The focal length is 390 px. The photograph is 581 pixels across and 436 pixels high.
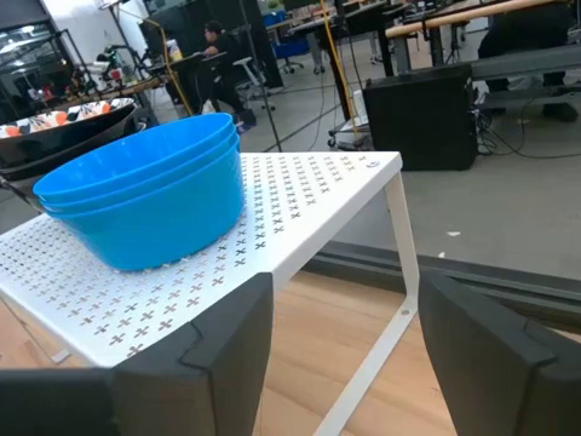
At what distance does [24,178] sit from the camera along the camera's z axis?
29.2 cm

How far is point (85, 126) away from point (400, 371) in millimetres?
293

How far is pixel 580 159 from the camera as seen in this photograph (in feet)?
7.191

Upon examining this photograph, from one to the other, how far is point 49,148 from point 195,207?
0.142m

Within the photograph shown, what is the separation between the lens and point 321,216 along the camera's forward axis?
22.9cm

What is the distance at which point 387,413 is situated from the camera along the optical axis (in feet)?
0.867

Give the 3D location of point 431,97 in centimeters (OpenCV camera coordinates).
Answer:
(86.2, -73.5, 235.1)

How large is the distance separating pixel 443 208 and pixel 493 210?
0.870 ft

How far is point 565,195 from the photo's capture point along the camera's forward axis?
6.360ft

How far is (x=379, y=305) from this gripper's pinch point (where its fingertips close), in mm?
271

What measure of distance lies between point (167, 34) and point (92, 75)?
1245 mm

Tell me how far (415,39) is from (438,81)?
2.439 feet

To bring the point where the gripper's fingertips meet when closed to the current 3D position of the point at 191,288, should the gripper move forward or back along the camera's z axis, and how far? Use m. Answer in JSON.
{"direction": "forward", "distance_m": 0.093}

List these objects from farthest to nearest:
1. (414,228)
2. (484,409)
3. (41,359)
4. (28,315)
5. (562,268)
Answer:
(414,228), (562,268), (41,359), (28,315), (484,409)

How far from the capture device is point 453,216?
6.881ft

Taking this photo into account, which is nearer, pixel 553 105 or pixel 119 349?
pixel 119 349

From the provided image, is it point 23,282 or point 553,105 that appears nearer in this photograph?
point 23,282

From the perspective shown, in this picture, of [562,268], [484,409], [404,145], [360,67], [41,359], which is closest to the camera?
[484,409]

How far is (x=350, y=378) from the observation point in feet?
0.990

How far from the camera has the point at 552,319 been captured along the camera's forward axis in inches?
11.17

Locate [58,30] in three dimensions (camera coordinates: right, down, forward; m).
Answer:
(-2.762, -2.236, 4.823)

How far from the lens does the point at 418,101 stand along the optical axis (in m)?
2.393

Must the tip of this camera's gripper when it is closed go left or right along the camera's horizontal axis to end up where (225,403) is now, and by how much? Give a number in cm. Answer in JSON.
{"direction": "left", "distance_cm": 2.7}

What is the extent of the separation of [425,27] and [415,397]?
276.8cm

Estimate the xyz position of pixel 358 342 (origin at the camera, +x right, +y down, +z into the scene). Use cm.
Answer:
(5.9, 10.6, 33.2)

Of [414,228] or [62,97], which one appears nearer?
[414,228]

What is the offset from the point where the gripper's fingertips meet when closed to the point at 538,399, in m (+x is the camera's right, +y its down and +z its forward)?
(0.021, 0.009, -0.051)
